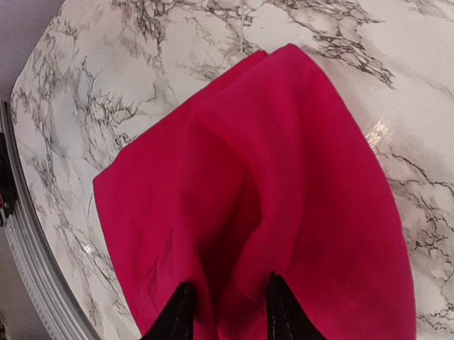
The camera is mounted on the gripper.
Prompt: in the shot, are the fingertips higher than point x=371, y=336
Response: Yes.

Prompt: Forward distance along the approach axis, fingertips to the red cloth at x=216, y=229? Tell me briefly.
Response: Close to 1.0 in.

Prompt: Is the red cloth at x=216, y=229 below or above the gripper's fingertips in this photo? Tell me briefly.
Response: In the photo, the red cloth at x=216, y=229 is above the gripper's fingertips.

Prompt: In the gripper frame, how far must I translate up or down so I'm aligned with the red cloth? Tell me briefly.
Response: Around 0.6 in up, I think.

